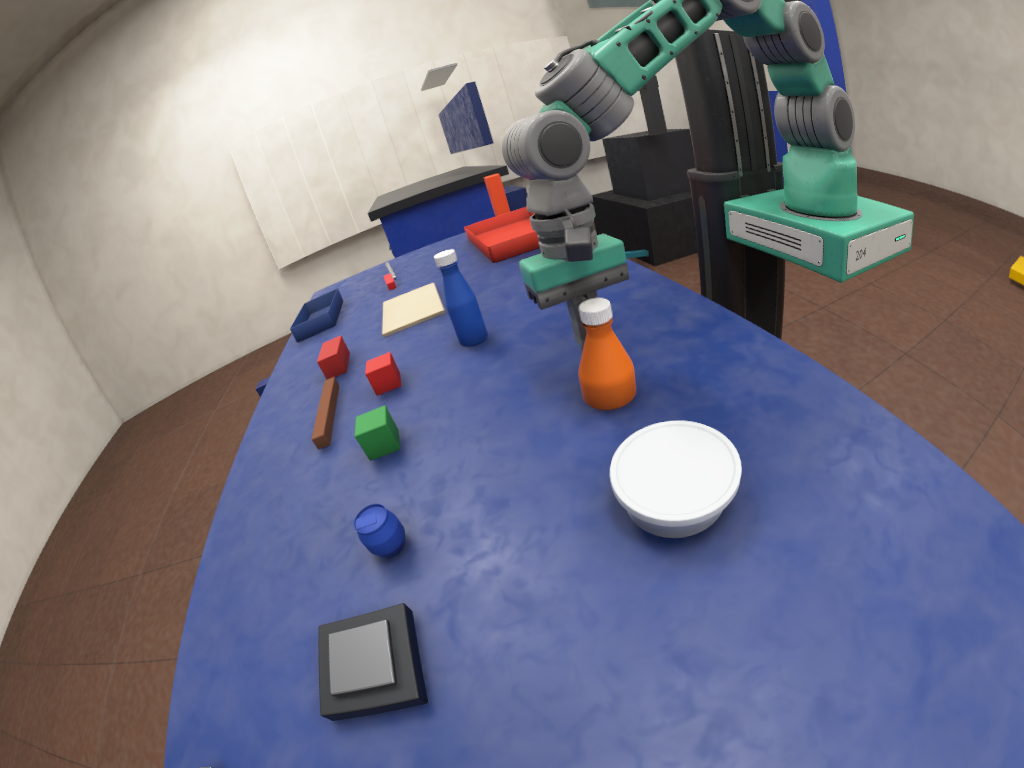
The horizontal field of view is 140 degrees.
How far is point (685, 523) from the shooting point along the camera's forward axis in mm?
288

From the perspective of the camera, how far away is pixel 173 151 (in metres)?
2.761

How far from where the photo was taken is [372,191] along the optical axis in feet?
11.684

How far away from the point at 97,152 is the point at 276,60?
7.456 feet

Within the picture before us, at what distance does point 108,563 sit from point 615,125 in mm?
3375

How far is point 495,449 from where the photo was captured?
474mm

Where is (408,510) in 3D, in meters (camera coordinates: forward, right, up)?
(0.428, -0.111, -0.136)

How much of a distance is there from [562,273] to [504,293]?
44.5 centimetres

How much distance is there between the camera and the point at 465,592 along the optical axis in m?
0.329

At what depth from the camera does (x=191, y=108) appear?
2.621 meters

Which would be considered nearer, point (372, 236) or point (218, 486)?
point (218, 486)

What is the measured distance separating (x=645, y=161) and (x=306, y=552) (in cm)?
315.6

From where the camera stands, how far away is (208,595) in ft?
1.219

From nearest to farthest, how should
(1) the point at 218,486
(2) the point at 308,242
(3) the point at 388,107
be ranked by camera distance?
(1) the point at 218,486 < (3) the point at 388,107 < (2) the point at 308,242

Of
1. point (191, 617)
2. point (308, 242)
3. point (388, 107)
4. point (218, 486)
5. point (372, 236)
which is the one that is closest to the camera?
point (191, 617)

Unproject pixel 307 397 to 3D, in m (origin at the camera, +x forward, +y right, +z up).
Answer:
(0.721, -0.383, -0.025)

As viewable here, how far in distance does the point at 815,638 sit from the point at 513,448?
14.04 inches

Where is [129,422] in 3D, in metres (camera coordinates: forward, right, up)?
(3.729, -4.843, -0.487)

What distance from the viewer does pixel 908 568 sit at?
204 mm

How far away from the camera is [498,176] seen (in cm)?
138.5

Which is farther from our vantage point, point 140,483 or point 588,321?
point 140,483

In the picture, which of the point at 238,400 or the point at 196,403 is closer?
the point at 238,400

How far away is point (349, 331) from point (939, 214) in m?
5.711
